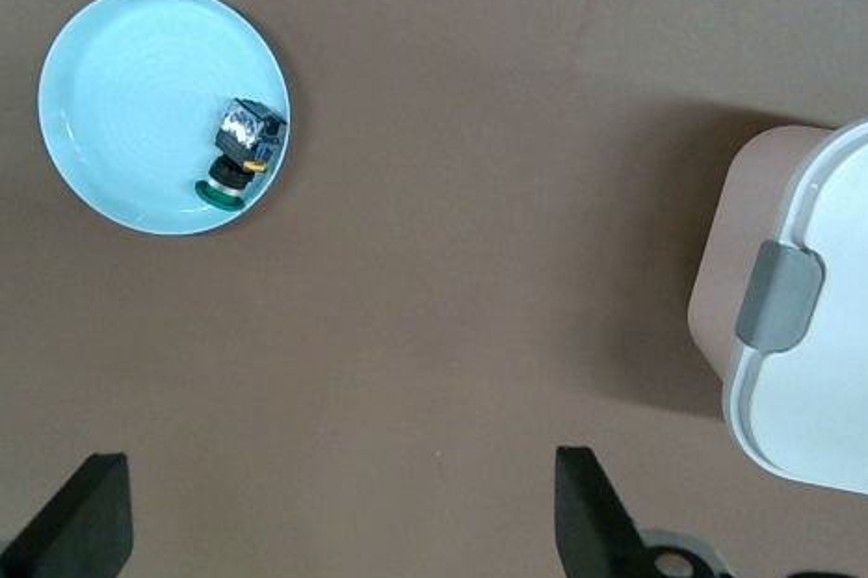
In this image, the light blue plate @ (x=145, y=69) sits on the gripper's left.
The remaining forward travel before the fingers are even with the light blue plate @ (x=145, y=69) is 385 mm.
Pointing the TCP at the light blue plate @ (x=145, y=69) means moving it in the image up.
